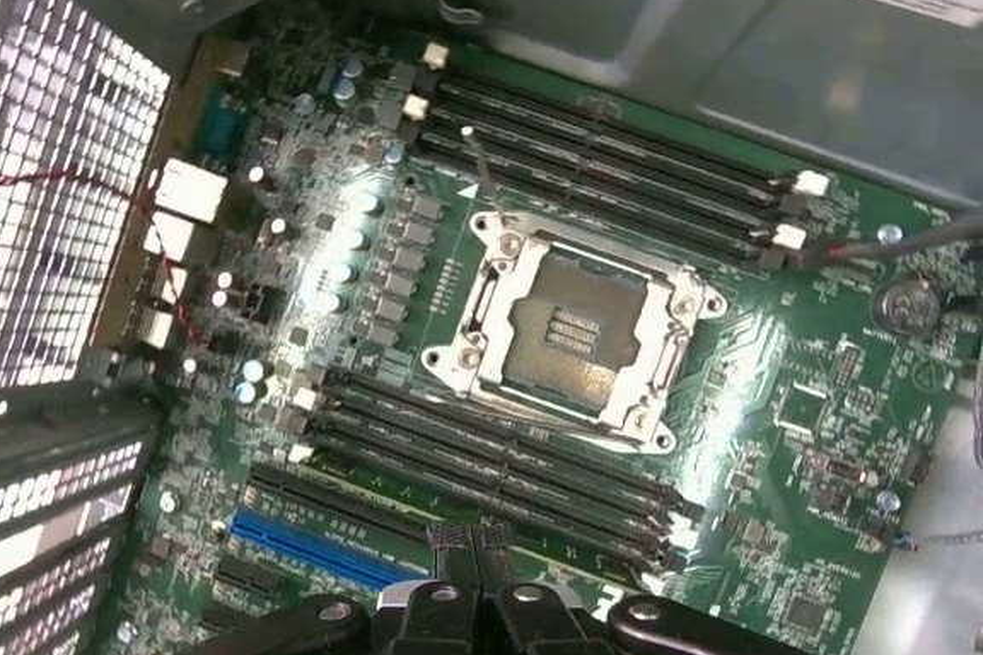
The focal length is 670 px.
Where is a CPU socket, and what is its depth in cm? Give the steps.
Pixel: (575, 331)
Opposite edges: (470, 297), (678, 369)
Size in the image = √((678 − 470)² + (369 − 297)²) = 220 px
Physical size ≈ 8.4 cm
Distance from the camera = focal length × physical size / size in the image = 670 × 8.4 / 220 = 25.6 cm
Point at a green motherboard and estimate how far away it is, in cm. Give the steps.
Pixel: (700, 418)
Opposite edges: (186, 342), (922, 481)
Size in the image = √((922 − 186)² + (481 − 342)²) = 749 px
Physical size ≈ 29.1 cm
Distance from the camera = focal length × physical size / size in the image = 670 × 29.1 / 749 = 26.0 cm
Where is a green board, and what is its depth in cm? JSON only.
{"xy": [796, 393], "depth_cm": 25.7}
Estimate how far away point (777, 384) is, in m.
0.26
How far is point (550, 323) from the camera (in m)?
0.26
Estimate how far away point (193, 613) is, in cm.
27.8
